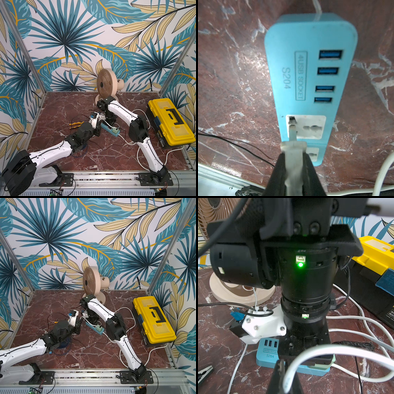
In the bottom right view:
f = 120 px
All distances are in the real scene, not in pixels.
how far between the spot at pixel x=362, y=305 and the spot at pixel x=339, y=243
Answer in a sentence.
The spot at pixel x=339, y=243 lies at a distance from the spot at pixel x=362, y=305 of about 17.5 in.

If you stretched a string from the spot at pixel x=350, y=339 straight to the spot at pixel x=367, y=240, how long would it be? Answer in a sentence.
The distance of the spot at pixel x=350, y=339 from the spot at pixel x=367, y=240 is about 13.2 in.

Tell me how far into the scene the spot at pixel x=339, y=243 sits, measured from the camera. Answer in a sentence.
The spot at pixel x=339, y=243 lies at roughly 3.6 in from the camera.

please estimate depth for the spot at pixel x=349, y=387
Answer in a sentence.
The spot at pixel x=349, y=387 appears at a camera distance of 10.7 in.

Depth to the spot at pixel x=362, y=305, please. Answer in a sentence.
Looking through the camera, the spot at pixel x=362, y=305 is about 18.5 in away.

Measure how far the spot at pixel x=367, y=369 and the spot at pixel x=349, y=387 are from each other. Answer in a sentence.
The estimated distance from the spot at pixel x=349, y=387 to the spot at pixel x=367, y=369 is 3.0 in.

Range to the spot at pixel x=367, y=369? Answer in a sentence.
The photo places the spot at pixel x=367, y=369 at a depth of 12.2 in.

